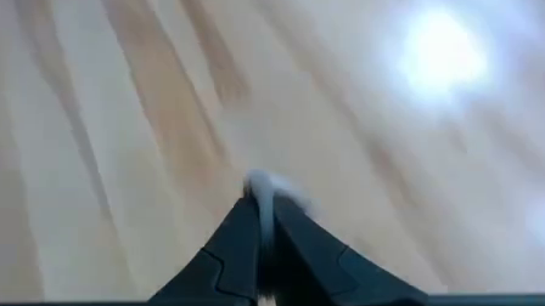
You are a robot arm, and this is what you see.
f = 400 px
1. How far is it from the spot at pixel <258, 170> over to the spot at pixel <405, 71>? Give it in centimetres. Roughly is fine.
17 cm
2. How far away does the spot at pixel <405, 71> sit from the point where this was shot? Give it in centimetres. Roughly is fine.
35 cm
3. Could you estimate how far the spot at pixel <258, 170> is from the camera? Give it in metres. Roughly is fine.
0.27 m
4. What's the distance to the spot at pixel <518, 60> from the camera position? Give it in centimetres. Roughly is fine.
38 cm
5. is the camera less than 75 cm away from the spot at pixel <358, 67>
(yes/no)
yes
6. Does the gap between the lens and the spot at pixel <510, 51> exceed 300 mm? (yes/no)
yes
